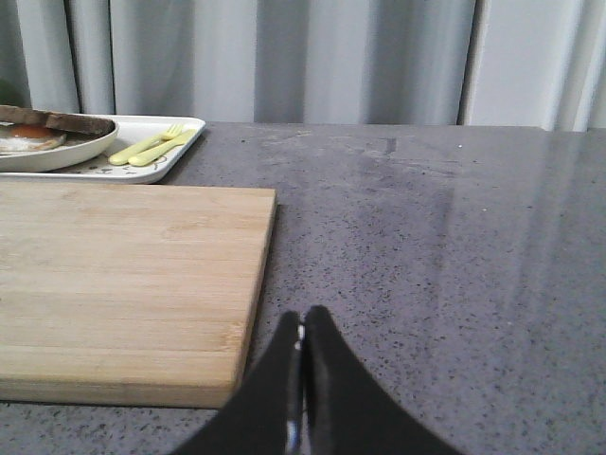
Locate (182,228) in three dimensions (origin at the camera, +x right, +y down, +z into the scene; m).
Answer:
(-0.086, 0.009, 0.341)

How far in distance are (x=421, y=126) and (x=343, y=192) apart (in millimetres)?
338

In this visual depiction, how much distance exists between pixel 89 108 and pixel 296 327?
29.76 inches

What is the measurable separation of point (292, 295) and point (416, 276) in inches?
3.51

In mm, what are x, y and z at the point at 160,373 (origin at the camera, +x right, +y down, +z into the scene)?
(-63, 70, 211)

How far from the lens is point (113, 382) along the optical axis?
0.21 meters

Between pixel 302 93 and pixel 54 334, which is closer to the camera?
pixel 54 334

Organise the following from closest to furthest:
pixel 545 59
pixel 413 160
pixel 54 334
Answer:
1. pixel 54 334
2. pixel 413 160
3. pixel 545 59

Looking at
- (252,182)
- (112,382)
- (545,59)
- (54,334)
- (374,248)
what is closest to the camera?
(112,382)

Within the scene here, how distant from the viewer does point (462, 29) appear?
706 mm

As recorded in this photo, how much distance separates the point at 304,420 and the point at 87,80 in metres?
0.70

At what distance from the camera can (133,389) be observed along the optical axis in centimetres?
20.8

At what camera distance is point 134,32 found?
707 millimetres

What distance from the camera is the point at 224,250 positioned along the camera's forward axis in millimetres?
312

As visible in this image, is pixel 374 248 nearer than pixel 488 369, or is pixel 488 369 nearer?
pixel 488 369

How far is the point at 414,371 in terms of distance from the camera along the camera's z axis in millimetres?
237

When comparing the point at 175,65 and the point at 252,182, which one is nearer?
the point at 252,182

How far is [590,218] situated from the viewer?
0.42 metres

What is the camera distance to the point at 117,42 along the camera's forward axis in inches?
27.84

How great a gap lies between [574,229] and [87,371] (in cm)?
38.0

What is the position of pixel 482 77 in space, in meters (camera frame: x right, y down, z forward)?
(0.278, -0.213, 0.717)

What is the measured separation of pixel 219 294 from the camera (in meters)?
0.27

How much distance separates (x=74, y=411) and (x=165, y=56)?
65.2 centimetres
